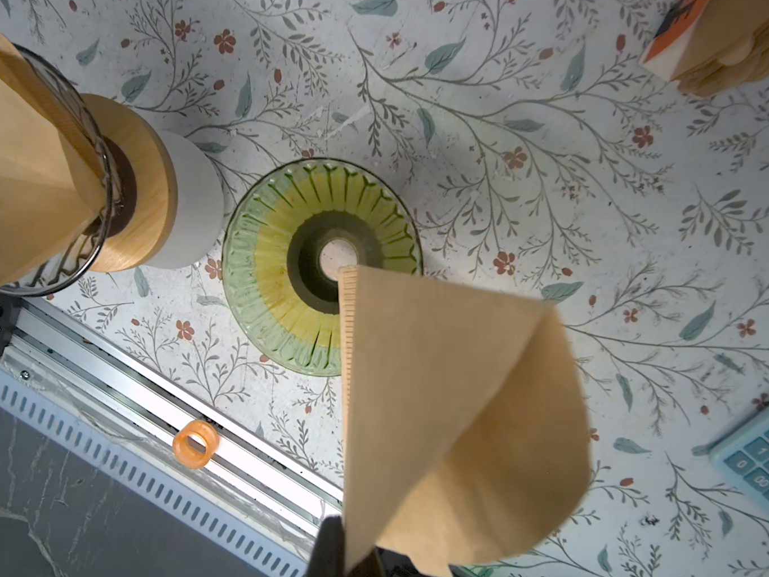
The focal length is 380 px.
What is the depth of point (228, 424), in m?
0.375
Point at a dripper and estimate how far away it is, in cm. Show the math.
Pixel: (281, 256)
Edge pixels: (247, 337), (380, 178)
Size in the image = √((380 - 247)² + (337 - 178)²) = 207 px
True size ≈ 11.2 cm
Distance = focal length × true size / size in the image = 380 × 11.2 / 207 = 20.6 cm
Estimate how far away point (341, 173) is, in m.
0.215
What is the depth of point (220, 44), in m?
0.301
